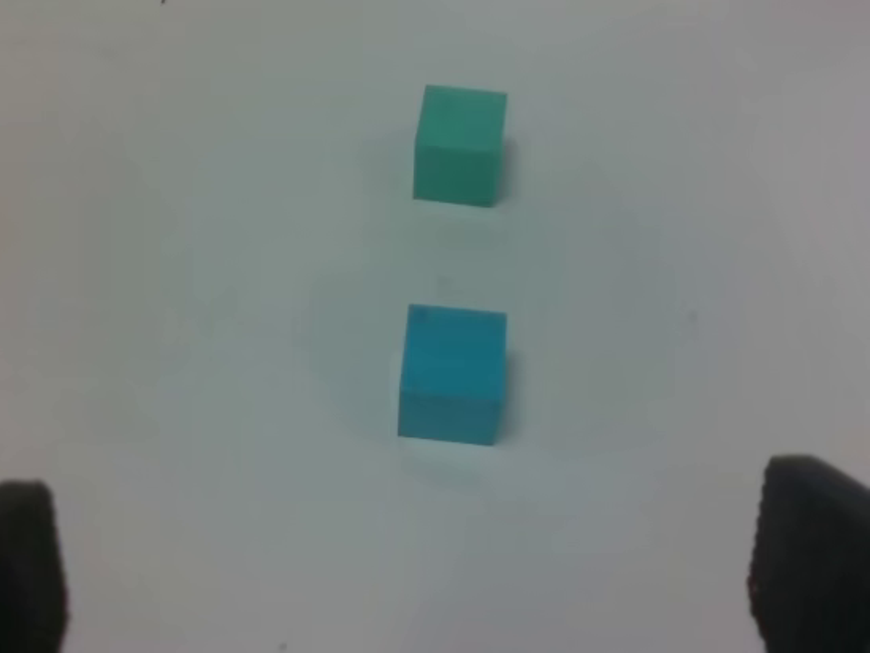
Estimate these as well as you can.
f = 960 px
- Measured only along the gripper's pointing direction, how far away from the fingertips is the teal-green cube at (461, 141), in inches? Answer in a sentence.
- The fingertips would come level with the teal-green cube at (461, 141) after a forward move of 13.9 inches.
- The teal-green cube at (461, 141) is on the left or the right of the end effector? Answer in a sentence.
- The teal-green cube at (461, 141) is positioned to the gripper's right.
